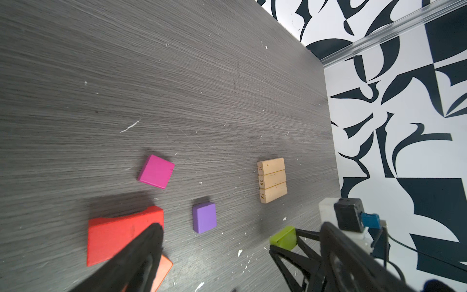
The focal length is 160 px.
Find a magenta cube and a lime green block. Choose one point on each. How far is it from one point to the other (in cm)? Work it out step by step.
Magenta cube: pixel (158, 168), depth ≈ 19.1 cm
Lime green block: pixel (282, 239), depth ≈ 26.8 cm
Difference in the image plane ≈ 20.7 cm
Depth difference = 26.8 - 19.1 = 7.7 cm
Distance = sqrt(difference in the image plane^2 + depth difference^2) = sqrt(20.7^2 + 7.7^2) = 22.1 cm
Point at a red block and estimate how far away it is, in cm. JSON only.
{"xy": [111, 232], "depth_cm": 14.5}
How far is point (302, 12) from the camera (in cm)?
50.9
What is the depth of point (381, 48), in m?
0.607
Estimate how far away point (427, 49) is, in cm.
52.2
